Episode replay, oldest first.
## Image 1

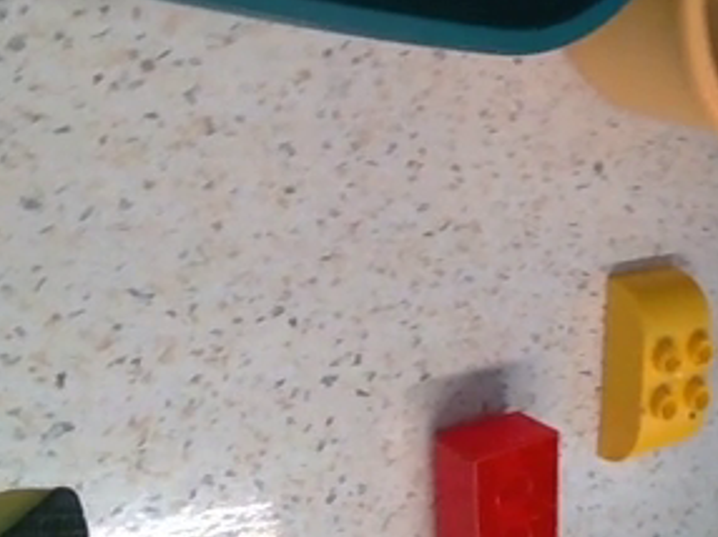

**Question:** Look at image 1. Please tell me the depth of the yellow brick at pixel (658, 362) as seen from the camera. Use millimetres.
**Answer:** I'd say 312 mm.

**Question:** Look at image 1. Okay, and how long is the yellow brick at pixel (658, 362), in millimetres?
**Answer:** 63 mm, roughly.

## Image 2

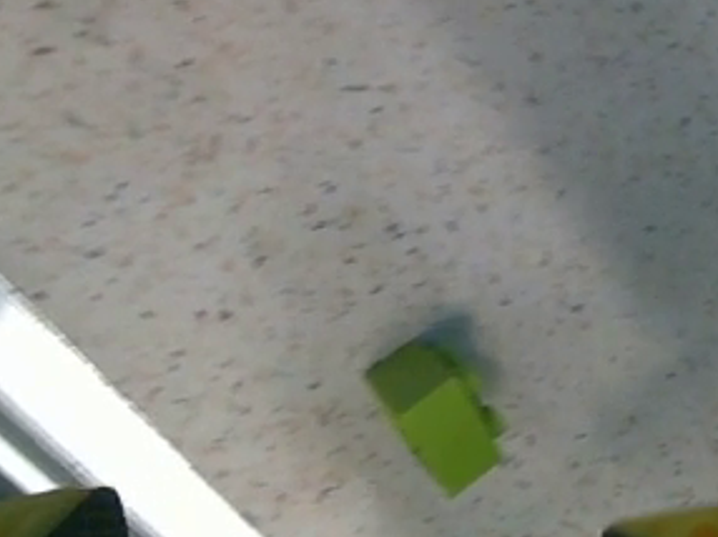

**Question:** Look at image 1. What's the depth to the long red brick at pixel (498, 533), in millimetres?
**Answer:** About 281 mm from the camera.

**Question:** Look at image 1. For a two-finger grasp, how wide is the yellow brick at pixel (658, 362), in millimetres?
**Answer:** Probably around 36 mm.

